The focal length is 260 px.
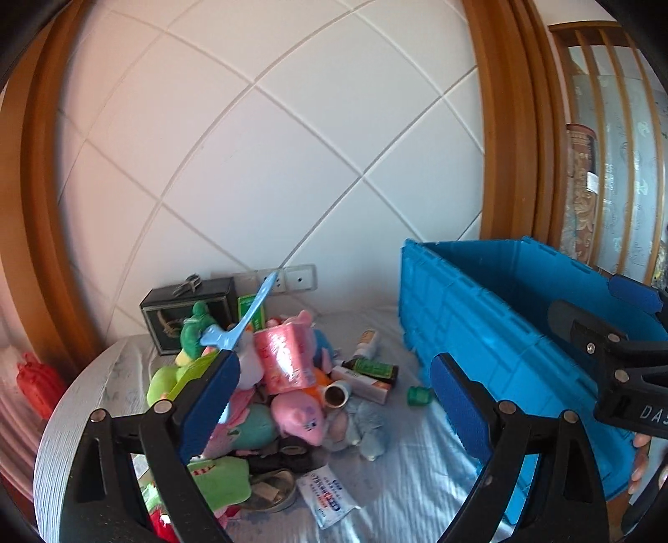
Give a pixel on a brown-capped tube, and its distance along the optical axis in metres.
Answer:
[336, 395], 0.435 metres

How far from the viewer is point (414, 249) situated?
47.2 cm

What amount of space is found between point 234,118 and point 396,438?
0.827 meters

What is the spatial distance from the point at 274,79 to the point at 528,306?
0.915m

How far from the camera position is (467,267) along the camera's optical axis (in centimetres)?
55.6

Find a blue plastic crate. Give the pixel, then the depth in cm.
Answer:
(493,334), 25.2 cm

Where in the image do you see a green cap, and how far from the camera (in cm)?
(418,395), 46.2 cm

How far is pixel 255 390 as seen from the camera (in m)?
0.408

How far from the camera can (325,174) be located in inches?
25.88

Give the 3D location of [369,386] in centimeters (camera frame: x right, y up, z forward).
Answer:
(7.6, -21.1, 49.1)

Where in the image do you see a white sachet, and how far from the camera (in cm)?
[330, 497], 28.8 cm

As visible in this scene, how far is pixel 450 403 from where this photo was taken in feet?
0.280

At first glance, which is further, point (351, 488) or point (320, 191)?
point (320, 191)

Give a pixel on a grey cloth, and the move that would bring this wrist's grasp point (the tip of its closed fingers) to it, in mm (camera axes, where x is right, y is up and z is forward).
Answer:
(409,480), offset (129, -295, 188)

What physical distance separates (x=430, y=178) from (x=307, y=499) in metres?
0.864

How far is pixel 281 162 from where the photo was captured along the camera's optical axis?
0.619m

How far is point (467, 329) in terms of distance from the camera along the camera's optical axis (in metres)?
0.306

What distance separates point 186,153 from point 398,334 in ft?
2.545

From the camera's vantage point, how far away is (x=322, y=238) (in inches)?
28.68

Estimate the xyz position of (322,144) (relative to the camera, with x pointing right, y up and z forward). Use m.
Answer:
(-0.028, 0.373, 0.622)

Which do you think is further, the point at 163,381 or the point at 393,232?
the point at 393,232

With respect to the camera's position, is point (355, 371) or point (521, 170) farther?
point (521, 170)

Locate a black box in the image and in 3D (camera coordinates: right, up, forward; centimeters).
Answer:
[161,308], at (-44.4, -6.8, 55.8)
